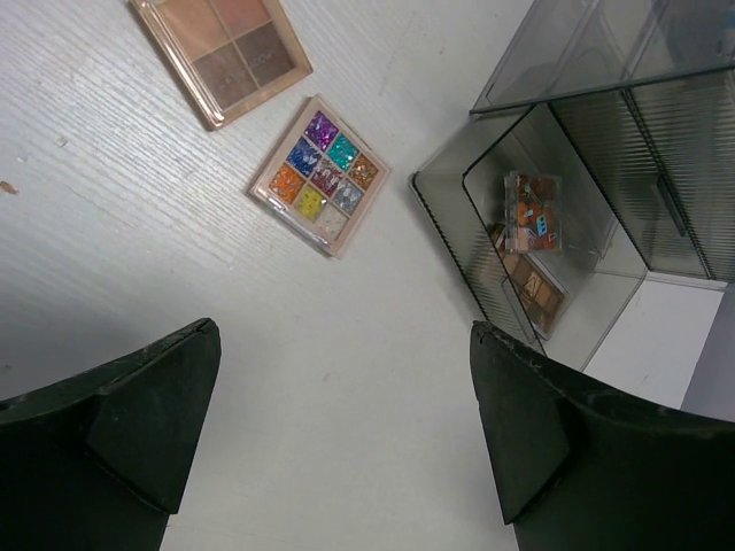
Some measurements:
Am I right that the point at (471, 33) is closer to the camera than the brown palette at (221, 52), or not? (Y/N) N
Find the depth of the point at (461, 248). About 33.3 cm from the camera.
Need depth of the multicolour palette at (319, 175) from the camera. Close to 27.0 cm.
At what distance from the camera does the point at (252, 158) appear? The depth is 25.1 cm.
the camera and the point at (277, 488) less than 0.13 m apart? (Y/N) N
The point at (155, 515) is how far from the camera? That's 10.4 cm.
